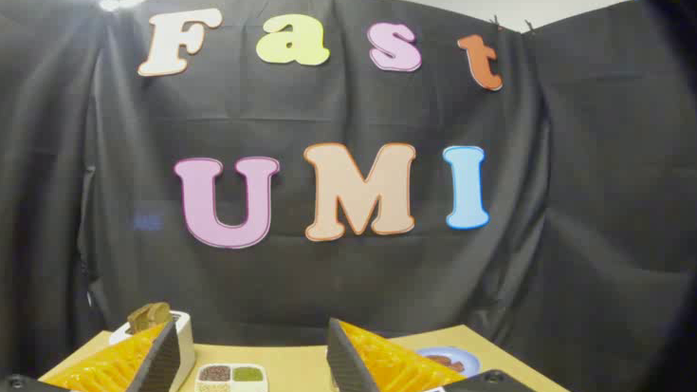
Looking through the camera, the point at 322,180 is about 876 millimeters away.
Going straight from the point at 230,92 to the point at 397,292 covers 870 millimeters.
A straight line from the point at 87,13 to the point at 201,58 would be 554 millimeters long.
